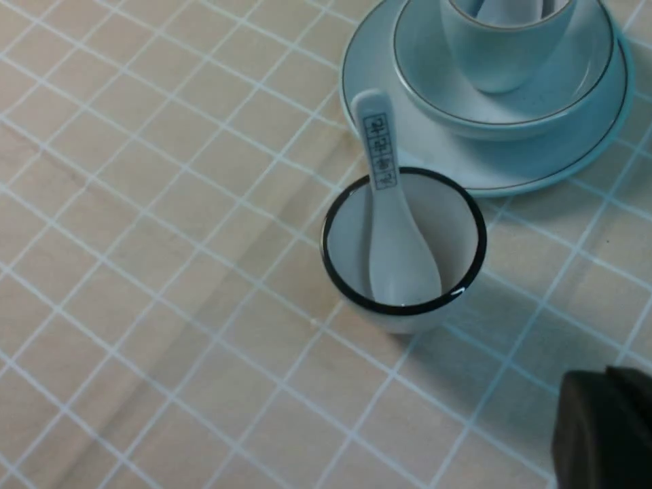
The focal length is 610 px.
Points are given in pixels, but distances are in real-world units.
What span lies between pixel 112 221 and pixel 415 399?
22.2 cm

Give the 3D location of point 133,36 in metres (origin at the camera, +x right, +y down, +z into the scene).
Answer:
(-0.141, -0.154, 0.473)

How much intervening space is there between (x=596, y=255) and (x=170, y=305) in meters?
0.250

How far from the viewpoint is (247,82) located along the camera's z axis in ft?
1.436

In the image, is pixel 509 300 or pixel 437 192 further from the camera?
pixel 509 300

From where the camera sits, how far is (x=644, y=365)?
312 millimetres

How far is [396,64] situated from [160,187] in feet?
0.562

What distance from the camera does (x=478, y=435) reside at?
1.023ft

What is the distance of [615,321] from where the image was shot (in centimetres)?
32.4

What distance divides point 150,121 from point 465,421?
28.7 centimetres

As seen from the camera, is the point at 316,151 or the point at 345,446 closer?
the point at 345,446

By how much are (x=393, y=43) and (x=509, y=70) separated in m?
0.070

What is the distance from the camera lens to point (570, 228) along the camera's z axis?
0.351m

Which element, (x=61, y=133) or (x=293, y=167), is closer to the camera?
(x=293, y=167)

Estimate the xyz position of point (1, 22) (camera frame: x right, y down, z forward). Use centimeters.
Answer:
(-24.9, -17.2, 50.2)

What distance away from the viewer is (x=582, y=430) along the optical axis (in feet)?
0.274

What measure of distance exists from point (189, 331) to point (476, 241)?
0.587 feet

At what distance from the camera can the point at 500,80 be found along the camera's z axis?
0.359m

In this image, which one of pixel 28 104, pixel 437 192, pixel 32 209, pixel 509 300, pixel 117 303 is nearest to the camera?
pixel 437 192

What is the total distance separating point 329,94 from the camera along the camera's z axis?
422mm

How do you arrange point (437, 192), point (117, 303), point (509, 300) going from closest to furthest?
point (437, 192) < point (509, 300) < point (117, 303)

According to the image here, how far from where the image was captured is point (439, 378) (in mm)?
327

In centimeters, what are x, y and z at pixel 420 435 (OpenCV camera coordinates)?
(4.9, 10.0, 31.7)
